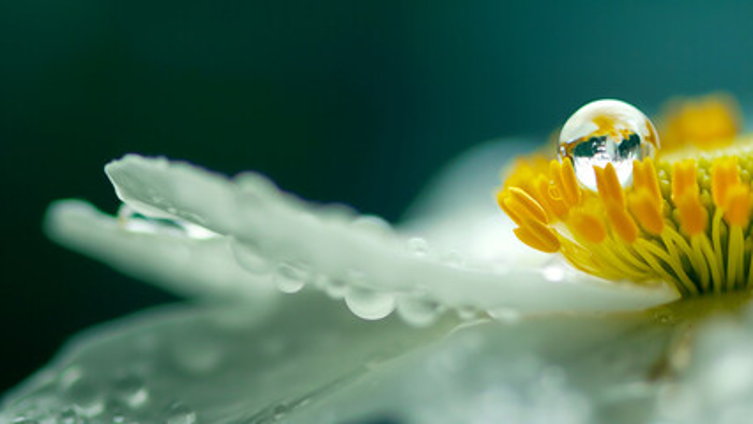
1. depth of the flower petal seen at [350, 246]
A rough figure will do. Spell it out.
Five centimetres.
2. Less than 3.4 centimetres from the camera: is that where the transparent dew bead seen at [607, 140] is? Yes or no?
No.
3. Tell me the distance from the viewpoint to the spot at pixel [699, 253]. A rough figure will do. Spell it out.
Five centimetres.
4. What is the distance between the camera and the cluster of yellow anthers seen at [718, 196]? A rough figure will do. Spell it out.
Five centimetres.
5. How far does the camera sit from the spot at pixel [707, 239]? A rough figure will do. Spell it out.
Five centimetres.
